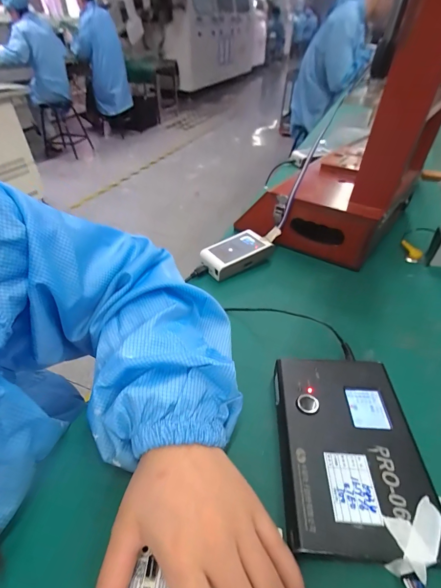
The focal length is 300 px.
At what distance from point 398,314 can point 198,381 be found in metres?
0.285

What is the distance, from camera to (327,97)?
2287 mm

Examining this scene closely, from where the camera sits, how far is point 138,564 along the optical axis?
0.547 feet

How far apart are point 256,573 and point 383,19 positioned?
9.760 feet

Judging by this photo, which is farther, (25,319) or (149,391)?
(25,319)

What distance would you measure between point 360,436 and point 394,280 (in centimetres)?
27.5

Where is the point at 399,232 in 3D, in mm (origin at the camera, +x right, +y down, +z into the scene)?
(281, -88, 505)

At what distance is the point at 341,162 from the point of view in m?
0.555

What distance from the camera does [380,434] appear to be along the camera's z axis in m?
0.222

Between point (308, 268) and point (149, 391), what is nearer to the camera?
point (149, 391)

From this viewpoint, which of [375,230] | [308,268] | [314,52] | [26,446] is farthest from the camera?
[314,52]

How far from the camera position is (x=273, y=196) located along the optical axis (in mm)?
467

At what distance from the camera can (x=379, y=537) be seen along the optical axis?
16.5 cm

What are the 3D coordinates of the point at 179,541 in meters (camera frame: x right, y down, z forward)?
(-0.023, 0.141, 0.149)

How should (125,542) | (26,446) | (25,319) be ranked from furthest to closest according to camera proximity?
(25,319) > (26,446) > (125,542)

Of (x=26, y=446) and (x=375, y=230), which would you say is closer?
(x=26, y=446)

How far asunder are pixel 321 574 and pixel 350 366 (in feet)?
0.540

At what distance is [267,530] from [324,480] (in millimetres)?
54

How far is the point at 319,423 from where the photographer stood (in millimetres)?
230

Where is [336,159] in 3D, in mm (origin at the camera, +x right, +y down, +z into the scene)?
(196, -216, 561)

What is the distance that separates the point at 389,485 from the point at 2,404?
0.851ft

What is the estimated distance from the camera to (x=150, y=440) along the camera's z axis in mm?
193

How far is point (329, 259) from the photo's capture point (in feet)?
1.503
